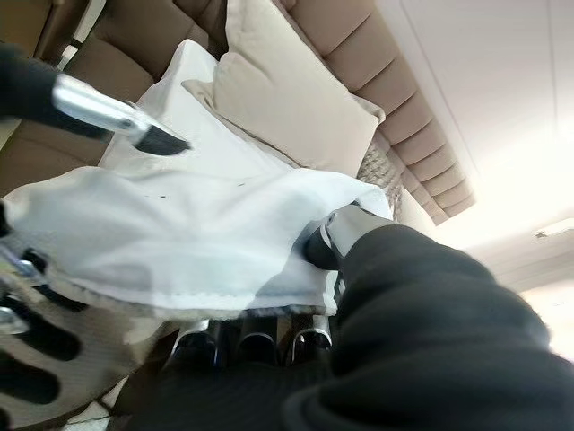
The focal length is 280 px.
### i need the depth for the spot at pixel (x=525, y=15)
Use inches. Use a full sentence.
The distance from the camera to the spot at pixel (x=525, y=15) is 41.0 in.

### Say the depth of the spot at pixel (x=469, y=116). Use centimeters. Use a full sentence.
From the viewpoint of this photo, the spot at pixel (x=469, y=116) is 143.3 cm away.

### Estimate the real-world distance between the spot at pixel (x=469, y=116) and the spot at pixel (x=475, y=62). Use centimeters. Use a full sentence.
Measured point to point, the spot at pixel (x=469, y=116) and the spot at pixel (x=475, y=62) are 30.3 cm apart.

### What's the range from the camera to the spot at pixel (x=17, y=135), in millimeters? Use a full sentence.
Along the camera's viewing axis, the spot at pixel (x=17, y=135) is 507 mm out.

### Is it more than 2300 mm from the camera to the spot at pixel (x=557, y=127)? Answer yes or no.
No.

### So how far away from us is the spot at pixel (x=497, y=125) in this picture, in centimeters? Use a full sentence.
The camera sees the spot at pixel (x=497, y=125) at a depth of 148.3 cm.

